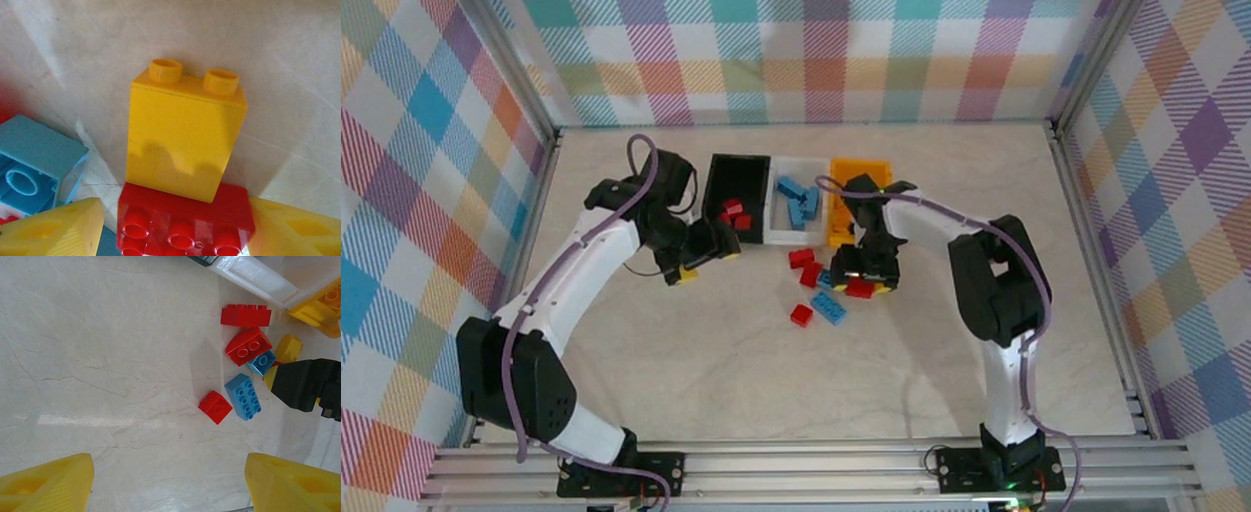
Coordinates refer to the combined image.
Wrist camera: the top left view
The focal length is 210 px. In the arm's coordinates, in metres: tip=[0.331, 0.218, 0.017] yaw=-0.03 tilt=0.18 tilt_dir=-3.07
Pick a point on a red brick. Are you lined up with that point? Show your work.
Red brick: pixel (184, 221)
Going straight down, the gripper lands at: (171, 207)
Gap right in the image ≈ 0.008 m
Gap up in the image ≈ 0.014 m (as if seen from straight overhead; perspective puts the point's pixel below the landing spot)
Image right, in the arm's axes = (cos(yaw), sin(yaw)) = (cos(-0.03), sin(-0.03)) = (1.000, -0.030)
Image up, in the arm's axes = (-sin(yaw), cos(yaw)) = (0.030, 1.000)
Move = gap right × image right + gap up × image up = 0.008 × (1.000, -0.030) + 0.014 × (0.030, 1.000) = (0.008, 0.014) m
New position = tip + move = (0.331, 0.218) + (0.008, 0.014) = (0.339, 0.232) m
Distance to move = √(0.008² + 0.014²) = 0.016 m
Lined up (within 0.02 m)? 0.016 < 0.02, so yes
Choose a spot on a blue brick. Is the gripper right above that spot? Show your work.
Blue brick: pixel (32, 165)
Going straight down, the gripper lands at: (171, 207)
Gap right in the image ≈ -0.044 m
Gap up in the image ≈ 0.032 m
Image right, in the arm's axes = (cos(yaw), sin(yaw)) = (cos(-0.03), sin(-0.03)) = (1.000, -0.030)
Image up, in the arm's axes = (-sin(yaw), cos(yaw)) = (0.030, 1.000)
Move = gap right × image right + gap up × image up = -0.044 × (1.000, -0.030) + 0.032 × (0.030, 1.000) = (-0.043, 0.033) m
New position = tip + move = (0.331, 0.218) + (-0.043, 0.033) = (0.288, 0.251) m
Distance to move = √((-0.043)² + 0.033²) = 0.054 m
Lined up (within 0.02 m)? 0.054 ≥ 0.02, so no
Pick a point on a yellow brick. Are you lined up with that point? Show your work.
Yellow brick: pixel (184, 139)
Going straight down, the gripper lands at: (171, 207)
Gap right in the image ≈ 0.007 m
Gap up in the image ≈ 0.043 m
Image right, in the arm's axes = (cos(yaw), sin(yaw)) = (cos(-0.03), sin(-0.03)) = (1.000, -0.030)
Image up, in the arm's axes = (-sin(yaw), cos(yaw)) = (0.030, 1.000)
Move = gap right × image right + gap up × image up = 0.007 × (1.000, -0.030) + 0.043 × (0.030, 1.000) = (0.008, 0.043) m
New position = tip + move = (0.331, 0.218) + (0.008, 0.043) = (0.339, 0.261) m
Distance to move = √(0.008² + 0.043²) = 0.044 m
Lined up (within 0.02 m)? 0.044 ≥ 0.02, so no
